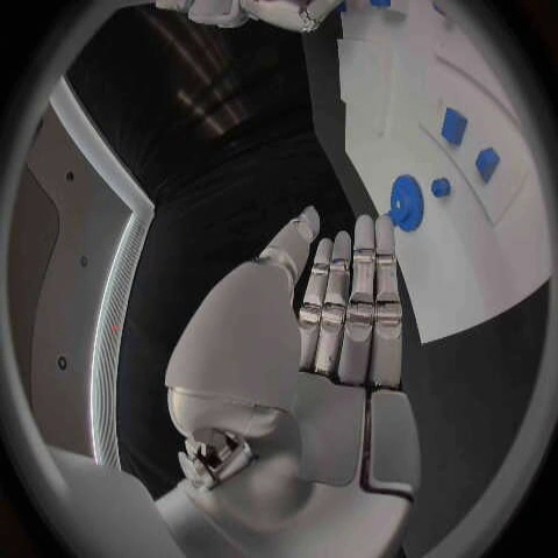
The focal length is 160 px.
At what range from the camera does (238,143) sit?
1.260 metres

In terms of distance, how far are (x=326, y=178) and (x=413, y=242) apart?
950 millimetres

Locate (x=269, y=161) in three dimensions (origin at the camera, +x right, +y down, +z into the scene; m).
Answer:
(-0.096, -0.785, 1.162)

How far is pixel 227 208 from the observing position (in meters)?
1.086

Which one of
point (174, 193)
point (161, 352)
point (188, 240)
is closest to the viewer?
point (161, 352)

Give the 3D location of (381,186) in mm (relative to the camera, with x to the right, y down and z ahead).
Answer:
(172, -126, 216)

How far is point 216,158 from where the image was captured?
1322mm

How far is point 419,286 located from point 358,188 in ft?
0.789

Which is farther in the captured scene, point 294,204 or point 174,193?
point 174,193

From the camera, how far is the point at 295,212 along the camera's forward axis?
0.913 meters

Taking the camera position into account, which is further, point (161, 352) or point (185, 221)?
point (185, 221)

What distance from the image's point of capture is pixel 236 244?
947mm

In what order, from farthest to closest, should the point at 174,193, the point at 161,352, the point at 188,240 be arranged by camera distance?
the point at 174,193
the point at 188,240
the point at 161,352

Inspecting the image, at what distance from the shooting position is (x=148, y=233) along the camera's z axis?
1327 millimetres

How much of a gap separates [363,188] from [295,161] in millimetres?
977

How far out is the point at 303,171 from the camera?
1.027m

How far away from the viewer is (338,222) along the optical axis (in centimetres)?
81.9

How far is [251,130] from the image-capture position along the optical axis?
3.909 feet

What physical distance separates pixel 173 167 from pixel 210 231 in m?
0.924

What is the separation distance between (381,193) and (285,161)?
110.5 cm

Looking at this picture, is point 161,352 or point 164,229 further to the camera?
point 164,229

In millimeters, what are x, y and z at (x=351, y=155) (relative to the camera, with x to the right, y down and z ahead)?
(166, -232, 302)

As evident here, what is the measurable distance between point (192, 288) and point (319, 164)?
112.7 cm
